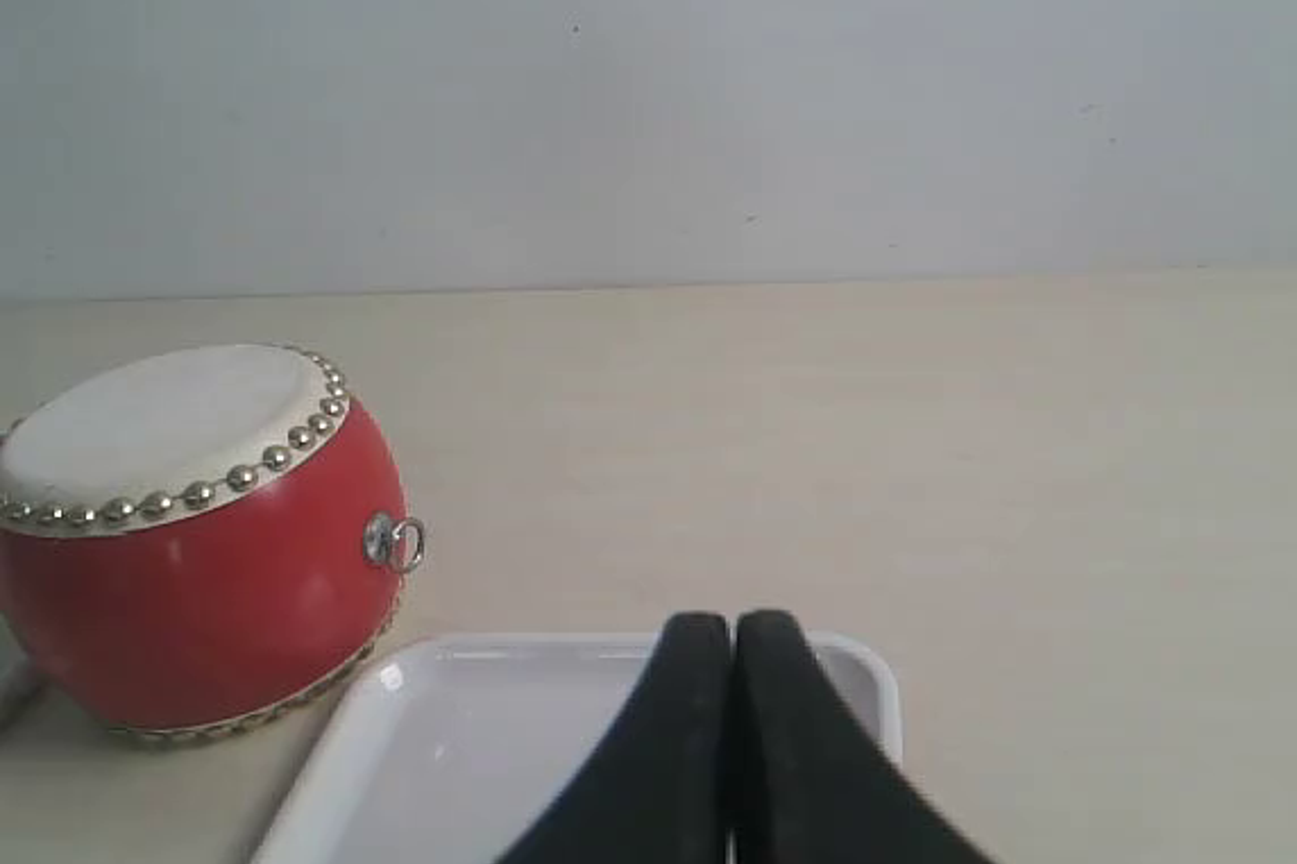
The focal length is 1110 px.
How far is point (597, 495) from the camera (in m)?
0.497
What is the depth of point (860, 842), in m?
0.075
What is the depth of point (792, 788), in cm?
8.2
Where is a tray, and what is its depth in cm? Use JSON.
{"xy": [388, 790], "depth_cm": 36.1}
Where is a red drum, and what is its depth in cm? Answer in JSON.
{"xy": [196, 543], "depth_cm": 34.9}
